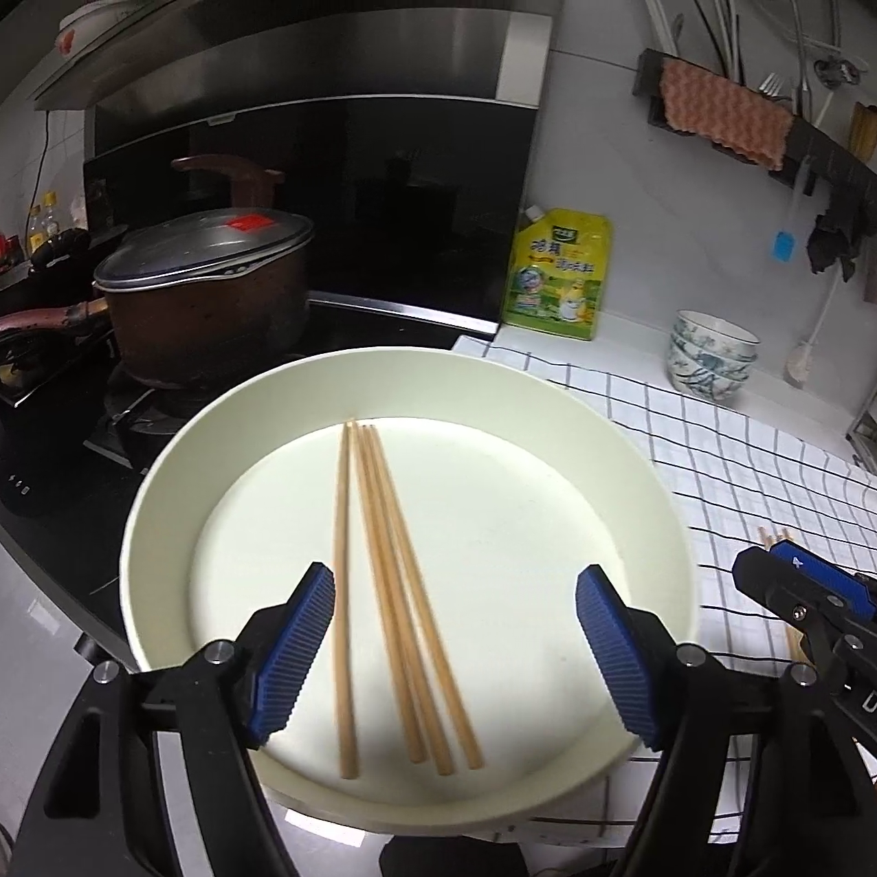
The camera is 20.1 cm above the work surface.
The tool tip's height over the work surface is 8.8 cm.
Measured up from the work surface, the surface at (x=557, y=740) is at 0.0 cm.
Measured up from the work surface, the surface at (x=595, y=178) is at 20.1 cm.
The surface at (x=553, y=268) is 6.3 cm above the work surface.
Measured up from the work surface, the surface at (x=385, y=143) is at 20.0 cm.
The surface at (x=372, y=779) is 0.0 cm above the work surface.
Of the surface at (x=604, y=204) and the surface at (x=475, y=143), the surface at (x=604, y=204) is lower.
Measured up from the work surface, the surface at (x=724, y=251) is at 16.7 cm.
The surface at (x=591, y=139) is 25.4 cm above the work surface.
